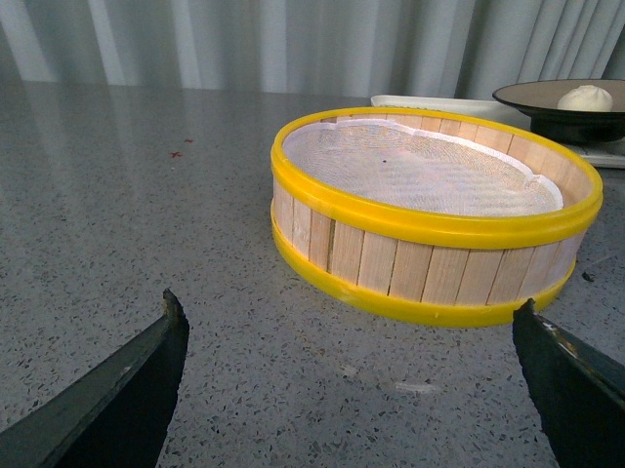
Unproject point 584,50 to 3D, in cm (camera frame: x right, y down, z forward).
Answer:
(45.8, -32.0, 65.0)

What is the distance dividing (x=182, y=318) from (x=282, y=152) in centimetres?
16.8

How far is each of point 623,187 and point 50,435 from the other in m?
0.500

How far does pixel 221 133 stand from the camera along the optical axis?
1.634ft

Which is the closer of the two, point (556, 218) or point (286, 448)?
point (286, 448)

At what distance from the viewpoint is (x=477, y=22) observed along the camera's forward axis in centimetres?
65.6

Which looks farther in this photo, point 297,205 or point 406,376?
point 297,205

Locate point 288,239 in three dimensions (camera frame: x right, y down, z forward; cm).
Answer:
(-1.5, 0.0, 24.3)

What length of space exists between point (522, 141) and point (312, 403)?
27.0cm

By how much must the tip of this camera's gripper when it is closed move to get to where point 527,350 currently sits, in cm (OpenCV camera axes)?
(4.3, 0.5, -0.9)

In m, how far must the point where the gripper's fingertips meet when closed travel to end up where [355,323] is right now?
0.111

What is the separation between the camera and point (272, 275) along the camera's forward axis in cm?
24.2

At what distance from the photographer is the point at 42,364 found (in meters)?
0.177

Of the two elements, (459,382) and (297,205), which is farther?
(297,205)

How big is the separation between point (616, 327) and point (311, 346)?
0.563 ft

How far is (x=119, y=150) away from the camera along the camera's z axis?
424 mm

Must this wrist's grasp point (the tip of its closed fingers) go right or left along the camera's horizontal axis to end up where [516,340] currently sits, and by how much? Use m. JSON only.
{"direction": "right", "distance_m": 0.043}

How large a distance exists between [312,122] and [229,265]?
0.143 metres

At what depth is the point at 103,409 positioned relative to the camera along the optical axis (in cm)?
6.5

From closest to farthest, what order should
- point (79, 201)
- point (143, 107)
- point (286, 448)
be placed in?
1. point (286, 448)
2. point (79, 201)
3. point (143, 107)

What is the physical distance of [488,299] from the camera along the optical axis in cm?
20.1

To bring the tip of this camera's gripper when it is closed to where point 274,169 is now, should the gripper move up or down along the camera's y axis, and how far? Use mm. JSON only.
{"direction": "up", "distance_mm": 65}

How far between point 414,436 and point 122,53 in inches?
29.70

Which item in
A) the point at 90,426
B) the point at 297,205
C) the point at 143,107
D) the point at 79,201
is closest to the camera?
the point at 90,426

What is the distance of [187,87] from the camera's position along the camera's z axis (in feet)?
2.370

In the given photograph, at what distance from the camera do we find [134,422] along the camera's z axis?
0.074 m

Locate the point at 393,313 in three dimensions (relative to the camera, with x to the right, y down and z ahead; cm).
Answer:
(4.3, 4.0, 20.9)
